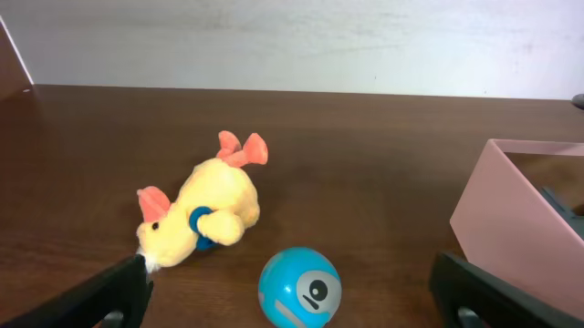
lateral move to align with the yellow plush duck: left 0.07 metres
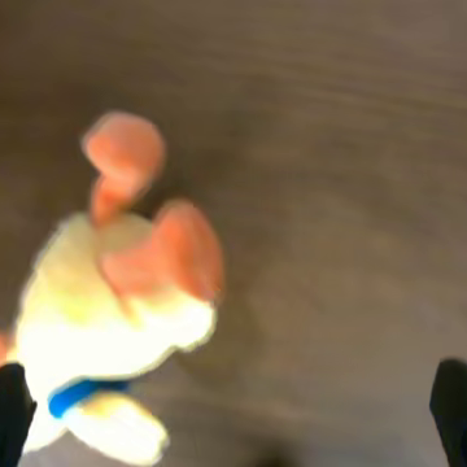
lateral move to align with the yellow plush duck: left 0.04 metres
